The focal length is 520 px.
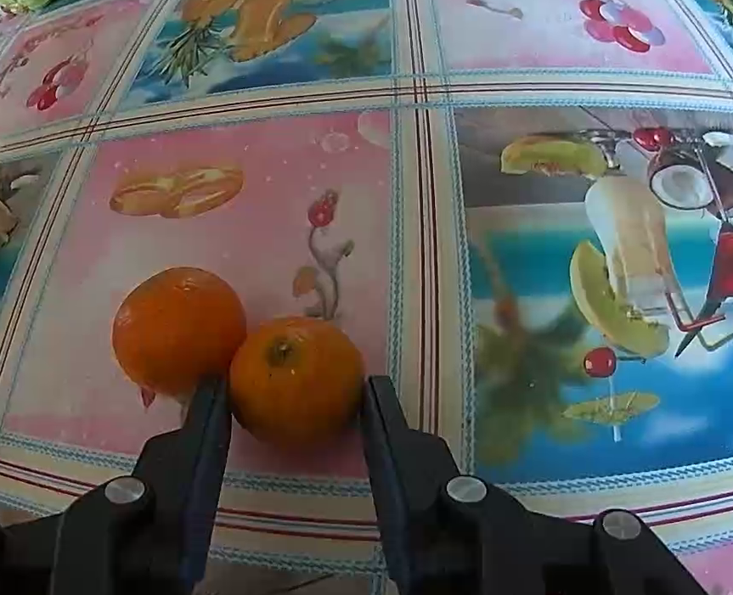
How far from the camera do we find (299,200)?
0.167 metres

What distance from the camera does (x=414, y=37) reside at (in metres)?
0.204

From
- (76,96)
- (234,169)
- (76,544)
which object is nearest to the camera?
(76,544)

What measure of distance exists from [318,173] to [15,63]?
25.4cm

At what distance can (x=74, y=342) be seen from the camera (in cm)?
15.1

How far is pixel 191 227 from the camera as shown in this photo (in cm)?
16.8

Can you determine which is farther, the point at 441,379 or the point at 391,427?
the point at 441,379

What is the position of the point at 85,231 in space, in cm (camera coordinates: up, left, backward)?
(2.4, 10.4, -17.4)

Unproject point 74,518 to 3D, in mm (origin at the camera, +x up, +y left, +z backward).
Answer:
(-35, 43, -66)

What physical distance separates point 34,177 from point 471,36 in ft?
0.665

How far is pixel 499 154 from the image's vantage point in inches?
6.57

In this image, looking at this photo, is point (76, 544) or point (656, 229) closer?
point (76, 544)

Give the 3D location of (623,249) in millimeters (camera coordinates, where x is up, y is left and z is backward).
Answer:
(13, -78, -144)

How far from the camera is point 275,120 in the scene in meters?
0.188

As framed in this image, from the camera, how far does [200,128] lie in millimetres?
192

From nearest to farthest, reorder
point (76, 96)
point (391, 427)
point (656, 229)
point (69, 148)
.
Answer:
point (391, 427)
point (656, 229)
point (69, 148)
point (76, 96)

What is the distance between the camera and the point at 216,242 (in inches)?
6.44

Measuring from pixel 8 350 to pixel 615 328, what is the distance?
19.5 cm

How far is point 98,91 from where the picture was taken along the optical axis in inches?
8.62

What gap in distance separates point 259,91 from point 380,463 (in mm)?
162

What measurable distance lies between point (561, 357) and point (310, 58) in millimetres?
157

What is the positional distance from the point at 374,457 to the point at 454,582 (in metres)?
0.034

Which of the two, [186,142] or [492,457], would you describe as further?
[186,142]
